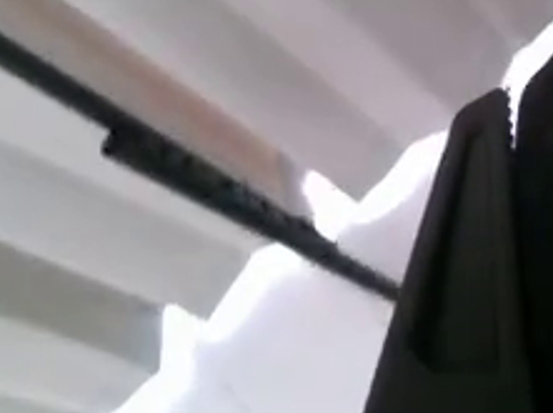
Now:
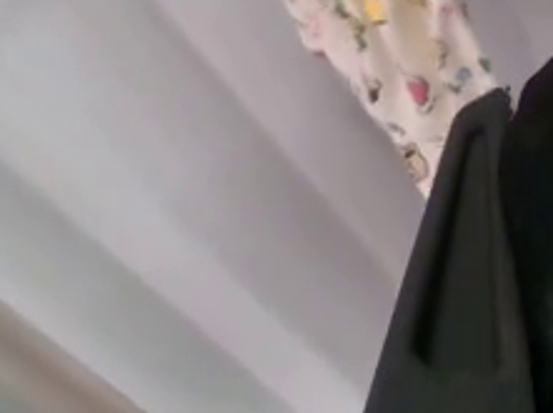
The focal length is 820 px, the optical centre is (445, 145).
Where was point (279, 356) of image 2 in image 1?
[337, 49]
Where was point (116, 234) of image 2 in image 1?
out of view
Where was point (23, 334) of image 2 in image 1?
[91, 29]
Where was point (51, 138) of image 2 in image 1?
out of view
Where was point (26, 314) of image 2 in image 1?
[91, 9]
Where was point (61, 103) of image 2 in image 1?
out of view
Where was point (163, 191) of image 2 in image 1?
out of view
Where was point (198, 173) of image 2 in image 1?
out of view
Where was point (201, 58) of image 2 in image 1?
out of view
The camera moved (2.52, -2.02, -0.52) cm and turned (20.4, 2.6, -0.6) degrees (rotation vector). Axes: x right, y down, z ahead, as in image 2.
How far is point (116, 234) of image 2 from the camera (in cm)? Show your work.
Same point in image 1: out of view, so can't triangulate
Depth ≈ 100.4 cm
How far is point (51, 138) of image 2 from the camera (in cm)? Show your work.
Same point in image 1: out of view, so can't triangulate
Depth ≈ 92.5 cm
